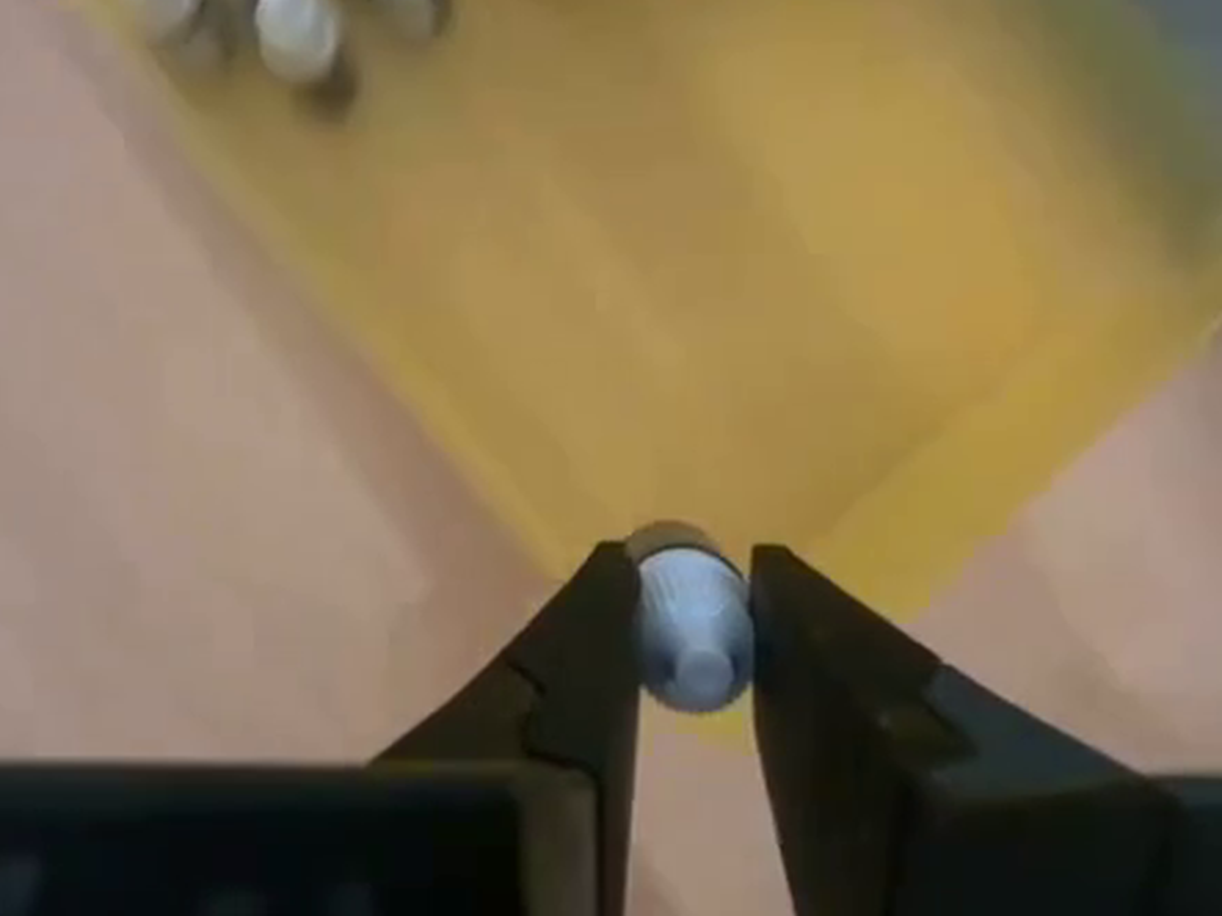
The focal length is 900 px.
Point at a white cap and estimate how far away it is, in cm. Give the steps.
Position in the image: (293, 12)
Edge pixels: (257, 24), (340, 24)
Apparent span = 340 − 257 = 83 px
True span ≈ 2.0 cm
Distance = focal length × true span / apparent span = 900 × 2.0 / 83 = 21.7 cm
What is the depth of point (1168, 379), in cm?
27.1
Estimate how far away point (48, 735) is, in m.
0.231
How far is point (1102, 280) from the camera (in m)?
0.271
